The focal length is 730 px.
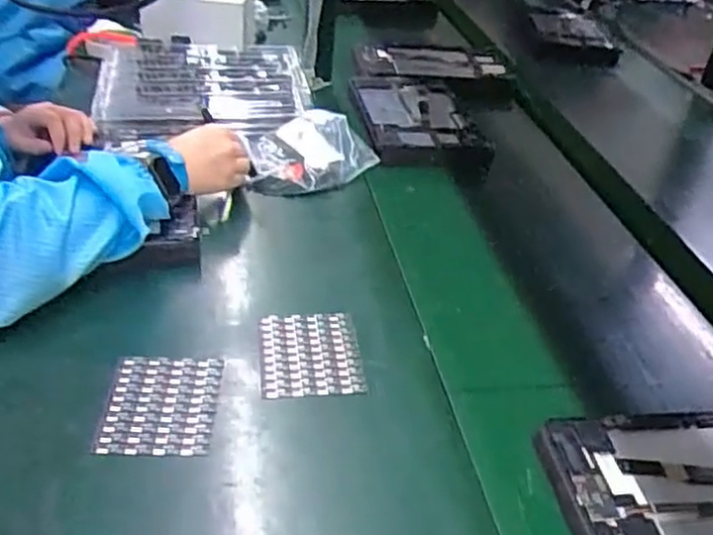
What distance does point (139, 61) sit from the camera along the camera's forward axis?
1.045 meters

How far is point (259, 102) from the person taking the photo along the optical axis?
974mm

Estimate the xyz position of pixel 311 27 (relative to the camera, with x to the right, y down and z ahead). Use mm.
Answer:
(-65, -349, 1063)

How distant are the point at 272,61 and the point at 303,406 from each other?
660 mm

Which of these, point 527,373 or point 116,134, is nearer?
point 527,373

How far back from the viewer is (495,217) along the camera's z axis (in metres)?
0.910

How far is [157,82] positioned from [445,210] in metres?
0.429

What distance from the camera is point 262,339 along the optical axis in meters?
0.634

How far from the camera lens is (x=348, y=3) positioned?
1.518 meters

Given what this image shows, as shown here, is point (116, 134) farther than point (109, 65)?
No

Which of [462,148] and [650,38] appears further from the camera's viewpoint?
[650,38]

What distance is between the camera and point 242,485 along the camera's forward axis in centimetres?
51.0

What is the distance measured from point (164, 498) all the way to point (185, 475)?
0.076 ft

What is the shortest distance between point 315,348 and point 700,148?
2.918 ft

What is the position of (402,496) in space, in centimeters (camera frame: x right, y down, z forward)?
(3.3, 16.5, 52.7)

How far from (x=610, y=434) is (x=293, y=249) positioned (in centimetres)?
37.8

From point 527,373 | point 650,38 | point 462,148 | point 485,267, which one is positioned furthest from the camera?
point 650,38

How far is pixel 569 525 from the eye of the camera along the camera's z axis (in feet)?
1.602

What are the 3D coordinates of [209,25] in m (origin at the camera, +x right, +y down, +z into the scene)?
(-0.223, -0.367, 1.107)

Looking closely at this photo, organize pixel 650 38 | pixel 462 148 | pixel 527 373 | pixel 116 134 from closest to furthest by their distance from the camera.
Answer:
pixel 527 373 < pixel 116 134 < pixel 462 148 < pixel 650 38

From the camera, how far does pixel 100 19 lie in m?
1.241

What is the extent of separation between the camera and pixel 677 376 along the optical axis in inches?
25.77

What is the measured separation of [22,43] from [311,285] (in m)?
0.849
